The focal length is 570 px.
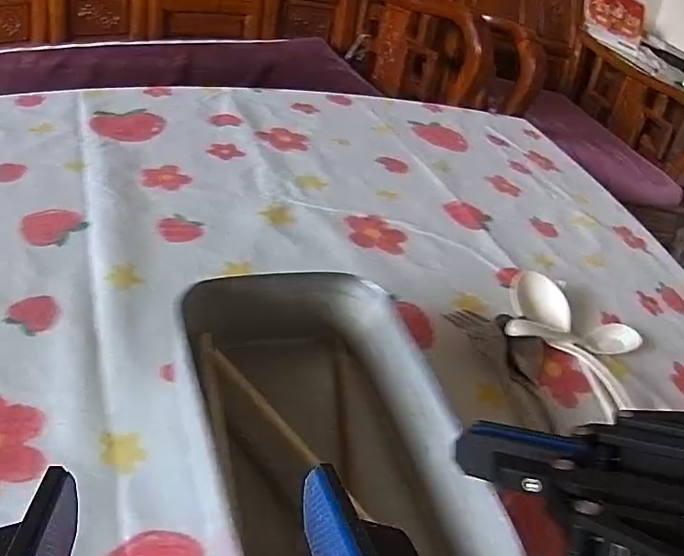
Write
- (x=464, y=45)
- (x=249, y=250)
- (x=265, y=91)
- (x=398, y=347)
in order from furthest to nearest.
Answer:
1. (x=464, y=45)
2. (x=265, y=91)
3. (x=249, y=250)
4. (x=398, y=347)

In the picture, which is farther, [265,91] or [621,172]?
[621,172]

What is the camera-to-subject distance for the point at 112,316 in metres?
0.329

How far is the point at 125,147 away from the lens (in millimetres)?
498

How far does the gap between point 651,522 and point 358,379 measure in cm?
21.8

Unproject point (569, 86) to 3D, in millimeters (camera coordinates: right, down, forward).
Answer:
(746, -599, 1615)

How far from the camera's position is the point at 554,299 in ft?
1.457

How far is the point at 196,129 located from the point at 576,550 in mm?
518

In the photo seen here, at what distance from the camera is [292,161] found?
0.546 m

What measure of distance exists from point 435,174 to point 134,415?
17.04 inches

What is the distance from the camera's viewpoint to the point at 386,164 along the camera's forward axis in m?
0.593

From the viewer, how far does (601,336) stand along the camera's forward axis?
45.6 cm

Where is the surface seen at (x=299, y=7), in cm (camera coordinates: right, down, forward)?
(-6.8, -65.1, 125.5)

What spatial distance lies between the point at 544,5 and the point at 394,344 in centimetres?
158.9

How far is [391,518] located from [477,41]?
0.800 meters

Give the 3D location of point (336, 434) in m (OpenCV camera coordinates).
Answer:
(-0.001, 0.086, 0.307)

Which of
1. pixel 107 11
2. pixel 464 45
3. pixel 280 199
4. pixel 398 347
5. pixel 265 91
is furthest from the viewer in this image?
pixel 107 11

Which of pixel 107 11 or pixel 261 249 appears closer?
pixel 261 249

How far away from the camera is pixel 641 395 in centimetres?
41.8

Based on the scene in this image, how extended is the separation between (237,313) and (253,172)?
229mm

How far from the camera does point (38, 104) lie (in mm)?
543

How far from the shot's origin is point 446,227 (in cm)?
52.4
